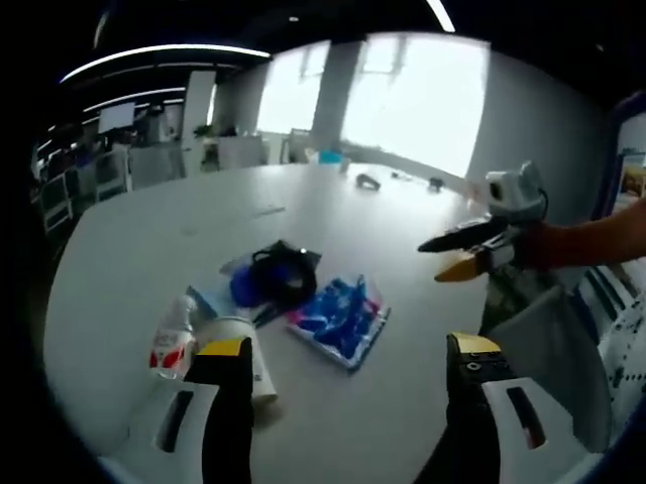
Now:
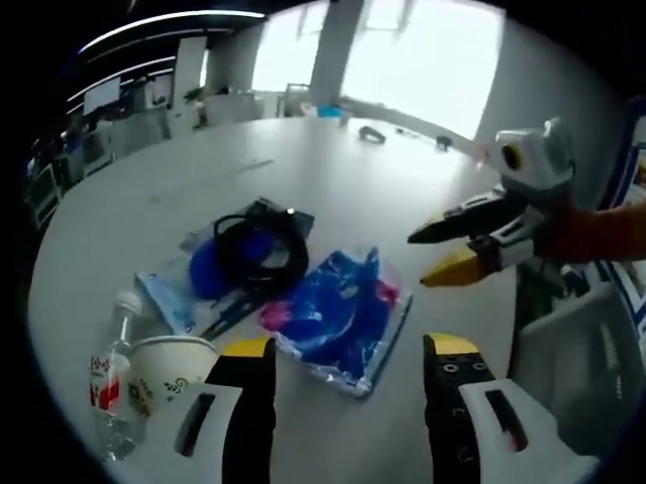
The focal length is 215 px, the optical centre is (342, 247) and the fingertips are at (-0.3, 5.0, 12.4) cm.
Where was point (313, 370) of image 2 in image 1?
[320, 347]
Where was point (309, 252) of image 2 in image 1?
[317, 279]
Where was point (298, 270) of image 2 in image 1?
[309, 291]
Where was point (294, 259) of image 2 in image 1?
[307, 283]
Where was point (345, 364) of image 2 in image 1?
[341, 348]
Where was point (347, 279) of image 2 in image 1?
[343, 297]
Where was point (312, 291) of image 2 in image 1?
[319, 304]
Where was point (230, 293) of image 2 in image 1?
[263, 303]
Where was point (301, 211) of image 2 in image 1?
[311, 250]
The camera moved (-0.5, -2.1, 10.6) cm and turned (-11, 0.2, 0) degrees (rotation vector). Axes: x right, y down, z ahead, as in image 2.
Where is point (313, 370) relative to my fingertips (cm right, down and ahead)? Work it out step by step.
In image 1: (320, 347)
Lens distortion: significant, but it mostly cancels in the depth
With the camera's turn undone = (320, 347) rotated by (11, -0.2, 0) degrees = (321, 300)
Shift in y = 300 - 370 = -70 px
Pixels from centre = 300 - 247 = 53 px
Depth = (focal length · move down - pixels from centre · move ahead) / shift = (215 · (-2.1) - 53 · 10.6) / (-70) = (-451.5 - 561.8) / (-70) = -1013.3 / (-70) = 14.5 cm
Right of the camera ≈ -2.3 cm
Down from the camera ≈ 9.5 cm
Offset = (right, down, depth) - fingertips = (-2.3, 9.5, 14.5) - (-0.3, 5.0, 12.4) = (-2.0, 4.5, 2.1) cm
Between the fingers? no
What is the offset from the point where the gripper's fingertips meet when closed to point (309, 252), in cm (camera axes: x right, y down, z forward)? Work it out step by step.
In image 1: (317, 279)
Lens distortion: too large to triangulate
Estimated depth ≈ 26.1 cm
Right of the camera = (x - centre x) · depth / focal length = (309 - 342) · 26.1 / 215 = -4.0 cm
Down from the camera = (y - centre y) · depth / focal length = (252 - 247) · 26.1 / 215 = 0.6 cm
Offset = (right, down, depth) - fingertips = (-4.0, 0.6, 26.1) - (-0.3, 5.0, 12.4) = (-3.7, -4.4, 13.7) cm
Between the fingers? no
